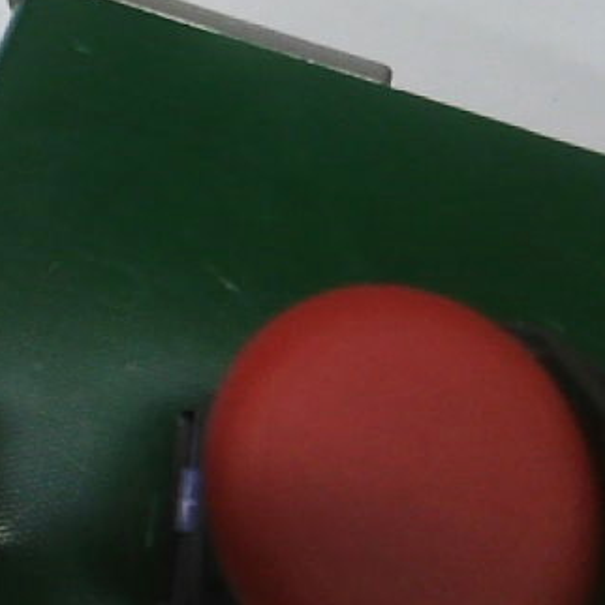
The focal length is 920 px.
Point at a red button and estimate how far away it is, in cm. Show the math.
Position in the image: (406, 511)
Edge pixels: (207, 483), (596, 483)
Span in pixels = 596 − 207 = 389 px
True span ≈ 4.0 cm
Distance from the camera = focal length × true span / span in pixels = 920 × 4.0 / 389 = 9.5 cm
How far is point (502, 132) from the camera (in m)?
0.191
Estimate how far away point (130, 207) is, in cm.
17.1
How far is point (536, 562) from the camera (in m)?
0.091
